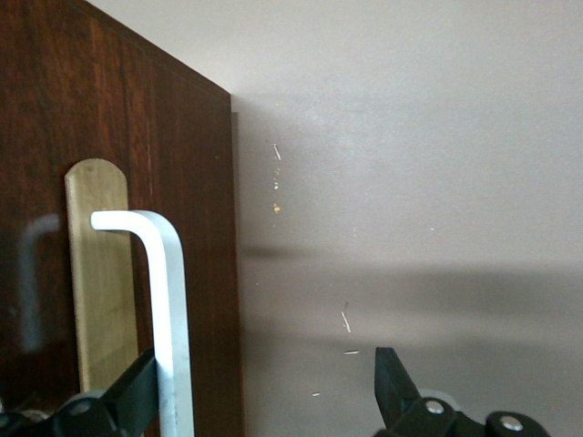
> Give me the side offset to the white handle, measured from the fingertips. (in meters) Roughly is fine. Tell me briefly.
About 0.04 meters left.
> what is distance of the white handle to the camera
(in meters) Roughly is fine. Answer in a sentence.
I'd say 0.13 meters.
